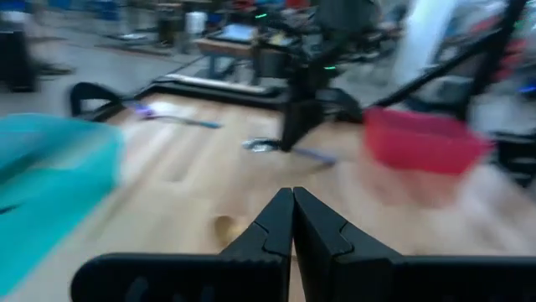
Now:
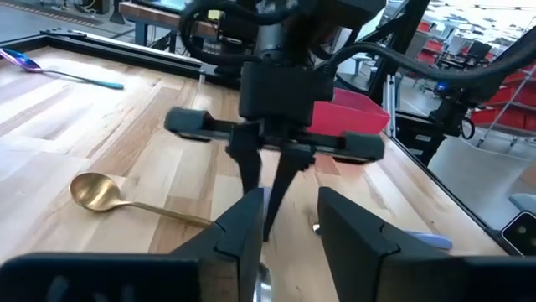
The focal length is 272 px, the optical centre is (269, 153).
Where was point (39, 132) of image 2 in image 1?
[169, 176]
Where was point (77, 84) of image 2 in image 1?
[185, 126]
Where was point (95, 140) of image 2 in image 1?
[212, 181]
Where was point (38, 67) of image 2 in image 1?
[153, 113]
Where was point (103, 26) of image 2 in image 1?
[174, 58]
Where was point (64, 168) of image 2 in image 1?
[196, 209]
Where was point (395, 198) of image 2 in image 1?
[514, 238]
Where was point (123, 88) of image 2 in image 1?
[221, 127]
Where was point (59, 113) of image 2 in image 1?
[178, 156]
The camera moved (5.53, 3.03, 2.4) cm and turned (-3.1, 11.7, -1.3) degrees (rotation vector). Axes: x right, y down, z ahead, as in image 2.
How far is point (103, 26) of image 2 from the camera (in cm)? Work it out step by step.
Same point in image 1: (174, 58)
Lens distortion: small
With the camera's turn undone = (174, 58) rotated by (3.1, -11.7, 1.3) degrees = (106, 27)
Disparity in x = 106 - 103 = 3 px, too small to triangulate
Depth ≈ 424.3 cm
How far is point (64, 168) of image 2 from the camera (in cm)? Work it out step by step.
Same point in image 1: (196, 209)
Lens distortion: small
With the camera's turn undone = (196, 209) rotated by (3.1, -11.7, 1.3) degrees = (132, 195)
Disparity in x = 132 - 64 = 68 px
Pixels from centre = 132 - 269 = -137 px
Depth = (focal length * move right - pixels from centre * move ahead) / disparity = (272 * 5.53 - (-137) * 2.4) / 68 = (1504.16 - (-328.8)) / 68 = 1832.96 / 68 = 27.0 cm
